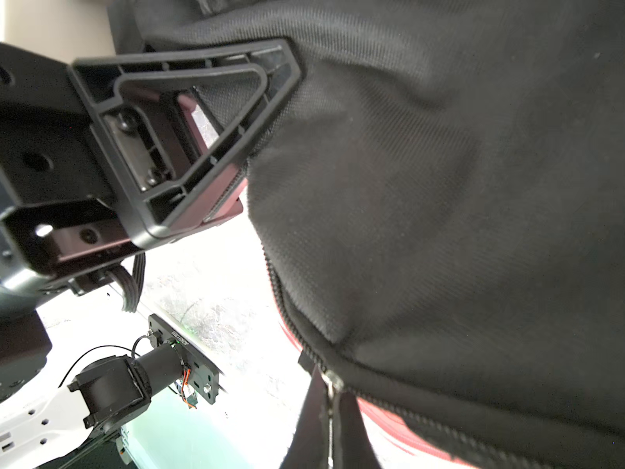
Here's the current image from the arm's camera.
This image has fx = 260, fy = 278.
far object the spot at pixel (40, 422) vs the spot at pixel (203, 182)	The spot at pixel (40, 422)
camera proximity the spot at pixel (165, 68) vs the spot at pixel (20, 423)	The spot at pixel (165, 68)
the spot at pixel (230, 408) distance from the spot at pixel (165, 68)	48 centimeters
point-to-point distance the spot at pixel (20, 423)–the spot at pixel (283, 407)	31 centimeters
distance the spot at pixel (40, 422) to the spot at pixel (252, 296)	29 centimeters
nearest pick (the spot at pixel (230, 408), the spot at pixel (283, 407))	The spot at pixel (283, 407)
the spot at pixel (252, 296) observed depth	35 centimeters
